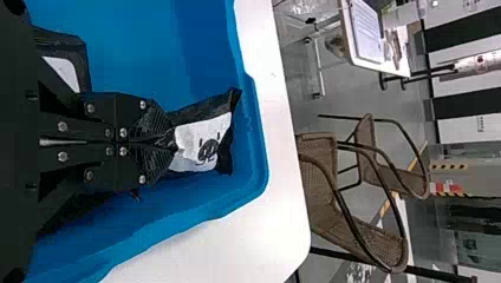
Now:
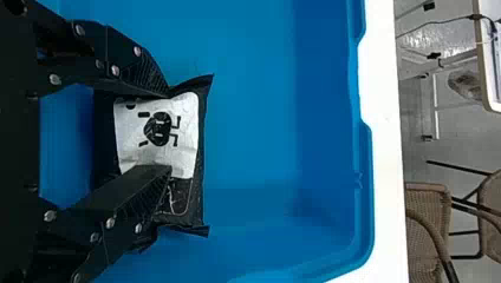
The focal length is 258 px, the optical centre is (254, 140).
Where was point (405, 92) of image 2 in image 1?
[296, 57]
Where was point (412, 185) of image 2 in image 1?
[308, 135]
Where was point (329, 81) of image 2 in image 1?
[213, 39]
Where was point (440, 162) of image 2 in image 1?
[327, 114]
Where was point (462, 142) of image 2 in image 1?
[341, 95]
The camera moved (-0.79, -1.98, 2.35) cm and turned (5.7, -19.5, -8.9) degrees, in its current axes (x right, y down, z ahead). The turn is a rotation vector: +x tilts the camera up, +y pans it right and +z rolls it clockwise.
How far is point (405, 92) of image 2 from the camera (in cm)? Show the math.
In image 1: (296, 57)
Lens distortion: small
With the camera's turn undone = (296, 57) rotated by (-5.7, 19.5, 8.9) degrees = (405, 91)
Shift in y = 91 - 92 = -1 px, too small to triangulate
Depth by eye ≈ 172.5 cm
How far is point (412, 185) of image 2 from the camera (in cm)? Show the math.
In image 1: (308, 135)
Lens distortion: small
With the camera's turn undone = (308, 135) rotated by (-5.7, 19.5, 8.9) degrees = (409, 179)
Shift in y = 179 - 185 = -6 px, too small to triangulate
Depth by eye ≈ 93.4 cm
